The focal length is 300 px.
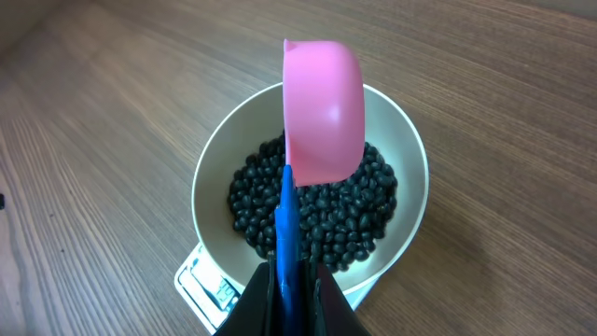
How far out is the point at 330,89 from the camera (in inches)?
4.98

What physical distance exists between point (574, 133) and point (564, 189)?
5.5 centimetres

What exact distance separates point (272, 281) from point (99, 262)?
36.2 cm

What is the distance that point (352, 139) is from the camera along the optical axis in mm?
130

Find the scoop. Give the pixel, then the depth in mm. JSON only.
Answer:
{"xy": [321, 111], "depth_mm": 126}

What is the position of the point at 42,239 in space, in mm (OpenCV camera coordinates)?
(-332, 94, 392)

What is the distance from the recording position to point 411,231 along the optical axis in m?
0.174

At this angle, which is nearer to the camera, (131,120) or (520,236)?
(520,236)

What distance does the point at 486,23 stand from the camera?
0.337 meters

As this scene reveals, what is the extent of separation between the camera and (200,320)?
0.955ft

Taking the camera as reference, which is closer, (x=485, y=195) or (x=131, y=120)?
(x=485, y=195)

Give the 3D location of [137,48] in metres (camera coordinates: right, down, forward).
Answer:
(-0.267, -0.202, 0.507)

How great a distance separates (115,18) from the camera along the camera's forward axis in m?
0.569

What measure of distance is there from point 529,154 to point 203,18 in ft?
1.578

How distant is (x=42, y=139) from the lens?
1.574ft

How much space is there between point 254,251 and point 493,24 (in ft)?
1.159

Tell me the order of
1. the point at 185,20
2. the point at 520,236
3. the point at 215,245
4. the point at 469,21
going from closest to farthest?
the point at 215,245 → the point at 520,236 → the point at 469,21 → the point at 185,20

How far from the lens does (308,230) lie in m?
0.239
